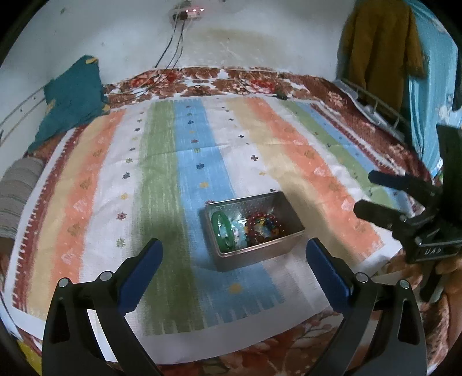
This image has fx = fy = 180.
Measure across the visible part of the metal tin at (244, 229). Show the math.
True span: about 16.7 cm
Edges: (204, 240), (297, 216)
Span in the image = sqrt((297 - 204)^2 + (240 - 216)^2) = 96 px
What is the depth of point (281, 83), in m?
0.910
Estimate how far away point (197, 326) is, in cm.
19.4
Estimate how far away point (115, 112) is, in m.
0.598
